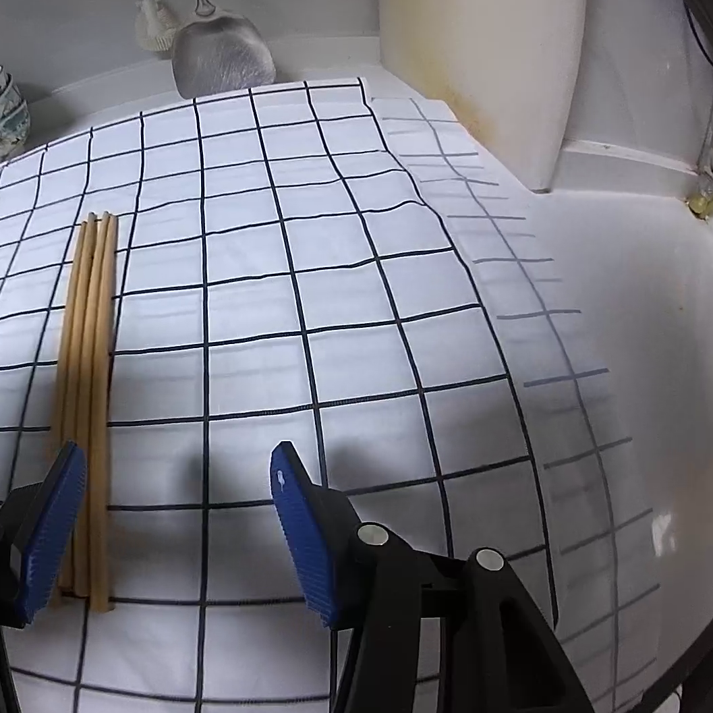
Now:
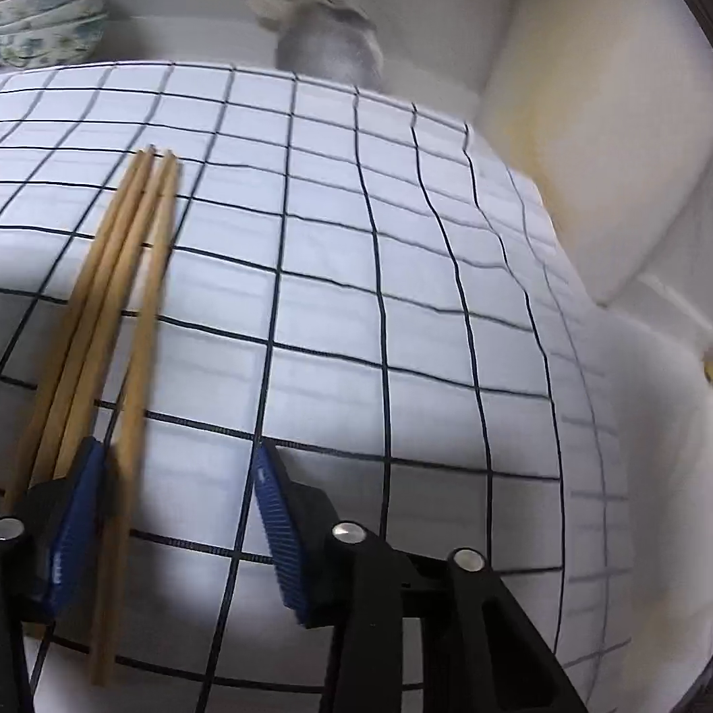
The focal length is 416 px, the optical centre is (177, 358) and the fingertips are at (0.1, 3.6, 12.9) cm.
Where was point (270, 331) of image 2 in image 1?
[205, 335]
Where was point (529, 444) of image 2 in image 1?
[463, 353]
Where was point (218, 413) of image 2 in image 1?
[176, 408]
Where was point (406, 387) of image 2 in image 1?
[328, 342]
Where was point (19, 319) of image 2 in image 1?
[26, 385]
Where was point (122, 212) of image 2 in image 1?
[80, 279]
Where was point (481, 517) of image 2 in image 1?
[419, 430]
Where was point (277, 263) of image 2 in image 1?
[203, 279]
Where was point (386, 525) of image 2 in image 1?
[324, 463]
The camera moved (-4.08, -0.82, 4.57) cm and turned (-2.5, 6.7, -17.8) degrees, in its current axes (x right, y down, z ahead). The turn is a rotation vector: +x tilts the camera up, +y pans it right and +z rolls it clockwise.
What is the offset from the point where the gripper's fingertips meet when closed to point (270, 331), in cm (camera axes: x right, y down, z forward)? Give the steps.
Match in image 1: (205, 335)
Lens distortion: small
With the camera's turn undone = (205, 335) rotated by (2.5, -6.7, 17.8) degrees = (166, 319)
Parallax in x = 166 - 270 = -104 px
Pixels from centre = 166 - 177 = -11 px
Depth = (focal length * move right - pixels from centre * move ahead) / parallax = (416 * (-4.08) - (-11) * 4.57) / (-104) = (-1697.28 - (-50.27)) / (-104) = -1647.01 / (-104) = 15.8 cm
Right of the camera = (x - centre x) * depth / focal length = (270 - 177) * 15.8 / 416 = 3.5 cm
Down from the camera = (y - centre y) * depth / focal length = (331 - 358) * 15.8 / 416 = -1.0 cm
From the fingertips = (right, down, depth) - fingertips = (3.5, -1.0, 15.8) - (0.1, 3.6, 12.9) = (3.4, -4.6, 2.9) cm
Between the fingers? no
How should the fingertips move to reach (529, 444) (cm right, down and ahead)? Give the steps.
Match in image 1: (463, 353)
Lens distortion: too large to triangulate
Estimated depth ~ 12.4 cm
Right of the camera ~ 14.7 cm
Down from the camera ~ 3.6 cm
From the fingertips = (right, down, depth) - fingertips = (14.7, 3.6, 12.4) - (0.1, 3.6, 12.9) = (14.6, 0.0, -0.5) cm
Between the fingers? no
